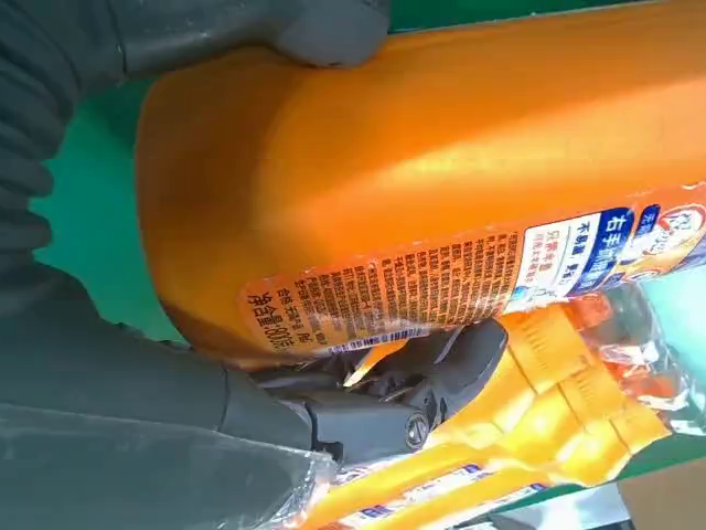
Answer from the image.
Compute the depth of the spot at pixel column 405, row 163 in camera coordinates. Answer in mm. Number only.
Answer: 91
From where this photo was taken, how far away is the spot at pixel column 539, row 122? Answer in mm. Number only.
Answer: 93
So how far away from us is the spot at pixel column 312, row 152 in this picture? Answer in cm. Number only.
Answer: 9.2
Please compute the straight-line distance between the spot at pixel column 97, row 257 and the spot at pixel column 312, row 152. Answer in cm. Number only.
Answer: 11.4
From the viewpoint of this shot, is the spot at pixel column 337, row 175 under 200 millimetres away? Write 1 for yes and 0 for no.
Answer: 1
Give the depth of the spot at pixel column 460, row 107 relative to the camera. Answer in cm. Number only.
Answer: 9.3
